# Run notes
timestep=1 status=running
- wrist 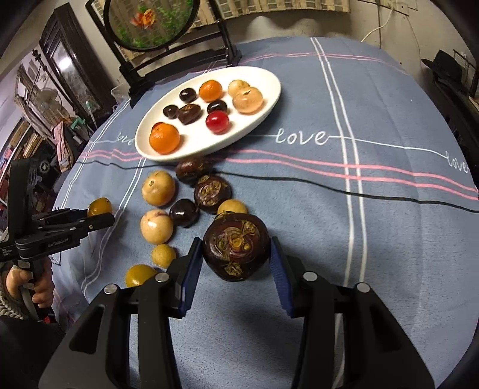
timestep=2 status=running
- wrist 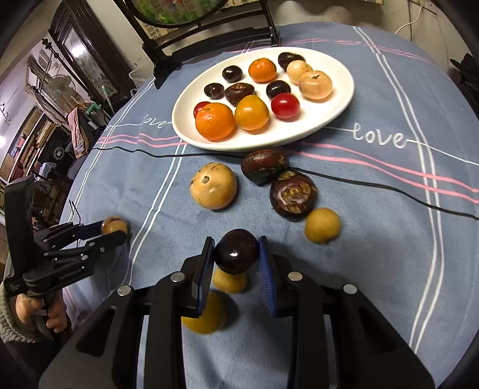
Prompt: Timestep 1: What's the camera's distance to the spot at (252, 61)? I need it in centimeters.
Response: 36.4 cm

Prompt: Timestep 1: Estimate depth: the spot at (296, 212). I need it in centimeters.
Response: 16.5 cm

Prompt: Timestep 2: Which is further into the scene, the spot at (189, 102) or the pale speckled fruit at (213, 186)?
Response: The spot at (189, 102)

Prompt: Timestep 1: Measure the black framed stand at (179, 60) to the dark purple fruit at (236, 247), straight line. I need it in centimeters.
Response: 54.0 cm

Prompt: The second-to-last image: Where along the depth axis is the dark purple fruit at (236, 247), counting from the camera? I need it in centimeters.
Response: 10.8 cm

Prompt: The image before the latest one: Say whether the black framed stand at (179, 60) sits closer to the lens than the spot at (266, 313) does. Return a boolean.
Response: False

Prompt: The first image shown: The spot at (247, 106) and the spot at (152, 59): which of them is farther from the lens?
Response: The spot at (152, 59)

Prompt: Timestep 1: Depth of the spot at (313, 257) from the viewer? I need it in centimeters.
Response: 13.9 cm

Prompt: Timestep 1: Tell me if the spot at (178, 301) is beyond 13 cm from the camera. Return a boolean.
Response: False

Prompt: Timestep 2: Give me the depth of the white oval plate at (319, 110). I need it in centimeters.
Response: 18.4 cm

